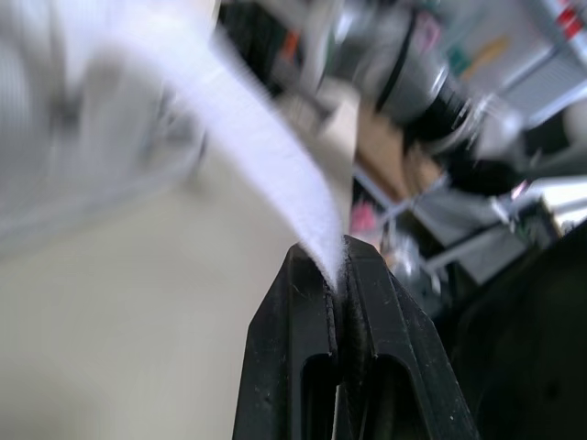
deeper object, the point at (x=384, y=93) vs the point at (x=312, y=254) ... The point at (x=384, y=93).
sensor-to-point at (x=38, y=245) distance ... 123mm.
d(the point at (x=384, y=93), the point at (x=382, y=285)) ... 231mm.
